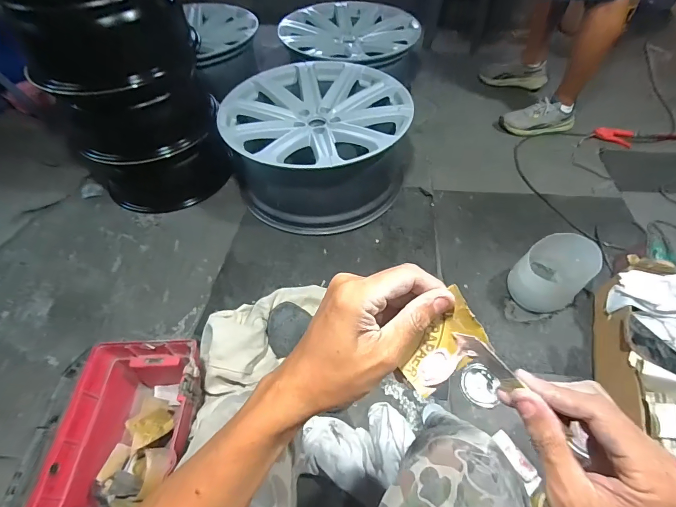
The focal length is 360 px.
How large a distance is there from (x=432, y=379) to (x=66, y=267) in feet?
3.835

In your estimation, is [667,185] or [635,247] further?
[667,185]

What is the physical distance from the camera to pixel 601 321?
2.755ft

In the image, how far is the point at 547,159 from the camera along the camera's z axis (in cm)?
129.7

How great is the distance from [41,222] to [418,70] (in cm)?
168.9

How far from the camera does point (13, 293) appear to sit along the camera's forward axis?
1009 millimetres

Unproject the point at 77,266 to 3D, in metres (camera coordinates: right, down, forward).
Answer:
(-0.765, 0.037, 1.045)

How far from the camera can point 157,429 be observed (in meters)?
0.713

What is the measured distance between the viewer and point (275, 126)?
41.50 inches

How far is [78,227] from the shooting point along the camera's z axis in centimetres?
113.2

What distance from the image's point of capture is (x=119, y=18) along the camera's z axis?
0.847 metres

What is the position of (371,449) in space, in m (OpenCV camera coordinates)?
(0.065, 0.377, 0.684)

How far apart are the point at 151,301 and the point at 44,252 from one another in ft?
1.403

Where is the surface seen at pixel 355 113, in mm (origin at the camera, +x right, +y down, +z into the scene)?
(54, -424, 1079)

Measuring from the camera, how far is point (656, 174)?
122.6cm

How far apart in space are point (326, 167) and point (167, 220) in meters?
0.609

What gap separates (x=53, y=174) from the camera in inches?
49.42

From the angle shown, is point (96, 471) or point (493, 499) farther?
point (96, 471)

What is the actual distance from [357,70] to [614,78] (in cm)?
144.1

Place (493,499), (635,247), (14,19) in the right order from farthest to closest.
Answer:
(635,247) → (14,19) → (493,499)

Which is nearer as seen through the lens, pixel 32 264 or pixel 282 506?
pixel 282 506

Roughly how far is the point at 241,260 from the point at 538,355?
80.3cm

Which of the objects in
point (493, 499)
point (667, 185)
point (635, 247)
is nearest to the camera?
point (493, 499)
